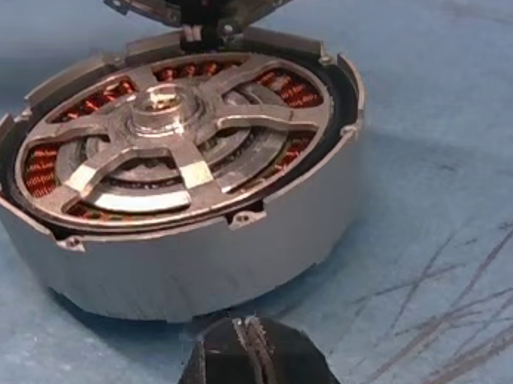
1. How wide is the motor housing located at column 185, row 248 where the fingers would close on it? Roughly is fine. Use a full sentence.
Edge to edge, the motor housing located at column 185, row 248 spans 9cm.
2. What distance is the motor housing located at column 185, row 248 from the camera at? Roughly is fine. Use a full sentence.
The camera is separated from the motor housing located at column 185, row 248 by 12cm.
